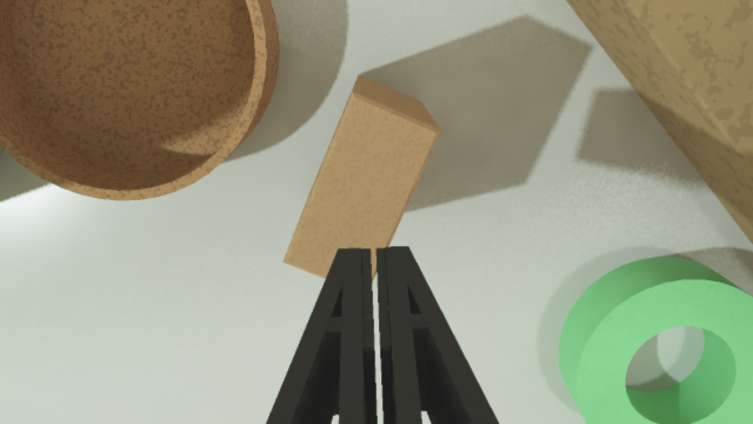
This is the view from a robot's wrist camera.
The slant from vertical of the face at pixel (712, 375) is 0°.
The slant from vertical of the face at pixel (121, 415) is 90°.
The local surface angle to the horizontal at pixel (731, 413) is 0°.
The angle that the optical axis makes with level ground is 75°.
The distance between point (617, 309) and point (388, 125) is 95 millimeters.
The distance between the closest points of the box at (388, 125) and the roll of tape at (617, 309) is 69 millimeters.
